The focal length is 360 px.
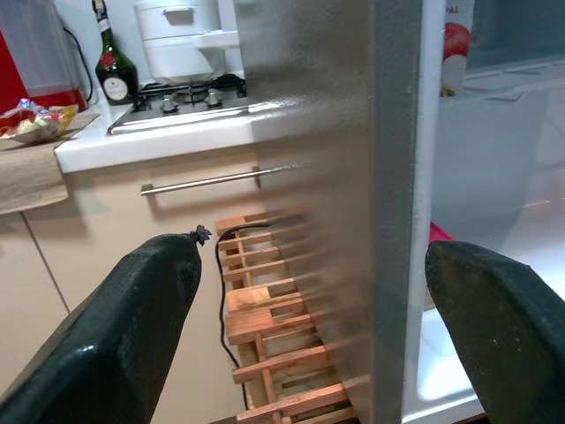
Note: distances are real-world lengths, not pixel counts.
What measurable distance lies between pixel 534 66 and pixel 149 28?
2.392ft

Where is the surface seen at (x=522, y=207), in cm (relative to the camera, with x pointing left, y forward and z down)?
(-31.2, 46.7, -0.7)

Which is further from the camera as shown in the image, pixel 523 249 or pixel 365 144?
pixel 523 249

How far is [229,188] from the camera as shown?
62.0 cm

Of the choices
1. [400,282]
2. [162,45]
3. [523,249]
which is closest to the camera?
[400,282]

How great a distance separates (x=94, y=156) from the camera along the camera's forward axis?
53.6cm

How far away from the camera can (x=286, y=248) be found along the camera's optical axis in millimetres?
466

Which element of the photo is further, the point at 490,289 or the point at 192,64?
the point at 192,64

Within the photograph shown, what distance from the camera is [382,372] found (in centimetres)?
23.4

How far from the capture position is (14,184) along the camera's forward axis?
51.6cm

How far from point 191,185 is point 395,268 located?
44.9 cm

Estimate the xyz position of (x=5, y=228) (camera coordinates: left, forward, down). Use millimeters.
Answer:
(441, 560, 26)

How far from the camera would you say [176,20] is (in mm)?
754

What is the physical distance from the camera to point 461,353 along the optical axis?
0.084 meters

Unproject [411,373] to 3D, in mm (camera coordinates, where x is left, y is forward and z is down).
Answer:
(-87, 244, 110)

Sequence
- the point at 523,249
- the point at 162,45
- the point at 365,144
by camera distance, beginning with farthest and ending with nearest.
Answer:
1. the point at 162,45
2. the point at 523,249
3. the point at 365,144

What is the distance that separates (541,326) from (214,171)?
0.569 m

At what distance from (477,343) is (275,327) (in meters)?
0.331

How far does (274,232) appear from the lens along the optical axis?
55.6cm

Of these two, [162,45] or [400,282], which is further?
[162,45]

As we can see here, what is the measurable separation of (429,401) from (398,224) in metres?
0.160

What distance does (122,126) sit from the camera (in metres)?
0.585

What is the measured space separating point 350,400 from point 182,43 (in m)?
0.763
